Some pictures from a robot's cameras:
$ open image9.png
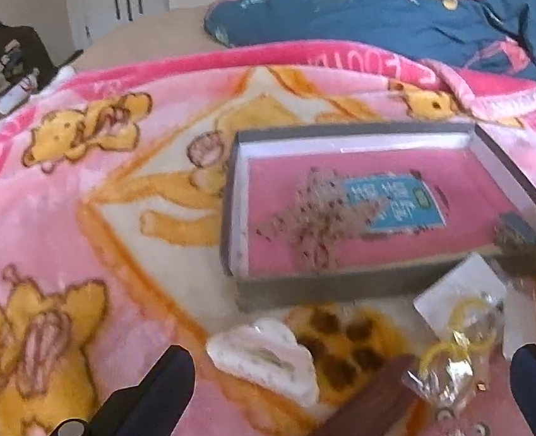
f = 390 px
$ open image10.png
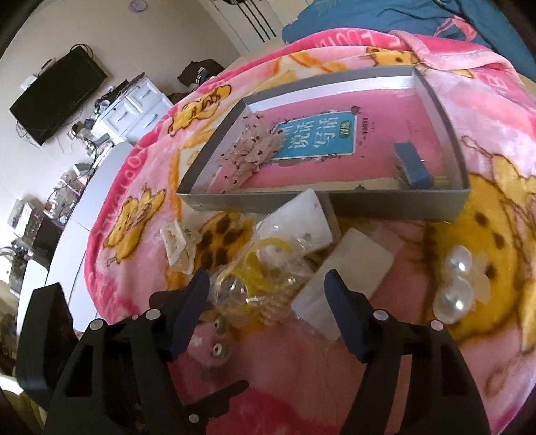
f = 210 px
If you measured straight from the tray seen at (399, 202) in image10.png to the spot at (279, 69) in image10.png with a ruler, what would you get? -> Looks like 49 cm.
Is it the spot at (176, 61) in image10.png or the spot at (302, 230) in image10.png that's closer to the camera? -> The spot at (302, 230) in image10.png is closest.
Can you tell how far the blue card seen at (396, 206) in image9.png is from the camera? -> Maybe 37 cm.
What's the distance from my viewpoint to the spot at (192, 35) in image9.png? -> The camera is 105 cm from the spot at (192, 35) in image9.png.
